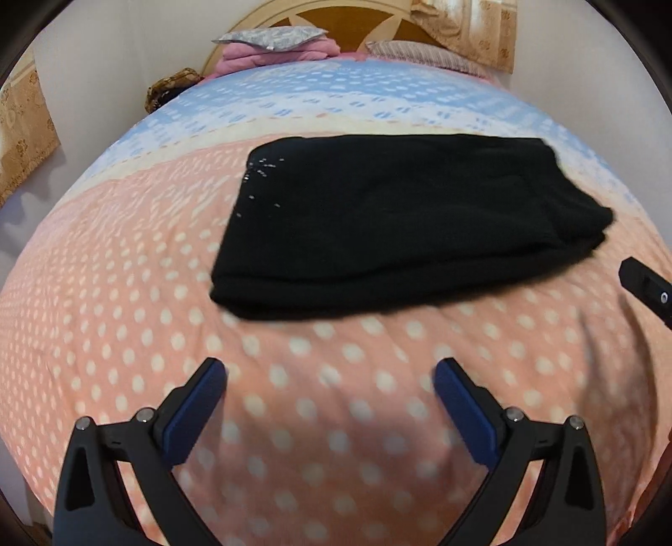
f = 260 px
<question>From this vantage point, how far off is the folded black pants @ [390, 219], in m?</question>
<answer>0.14 m</answer>
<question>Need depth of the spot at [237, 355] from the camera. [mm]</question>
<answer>121 mm</answer>
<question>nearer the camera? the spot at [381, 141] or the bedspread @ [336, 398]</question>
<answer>The bedspread @ [336, 398]</answer>
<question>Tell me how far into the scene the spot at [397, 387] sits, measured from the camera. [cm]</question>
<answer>11 cm</answer>
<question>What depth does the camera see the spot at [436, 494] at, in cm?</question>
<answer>8 cm</answer>
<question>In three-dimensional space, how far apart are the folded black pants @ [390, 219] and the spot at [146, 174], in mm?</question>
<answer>323 mm</answer>
